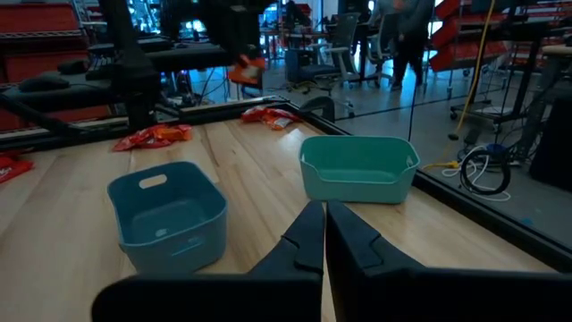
- the teal bin at (358, 168) - width: 13.9 cm
- nearer the camera, the blue bin at (172, 213) or the teal bin at (358, 168): The blue bin
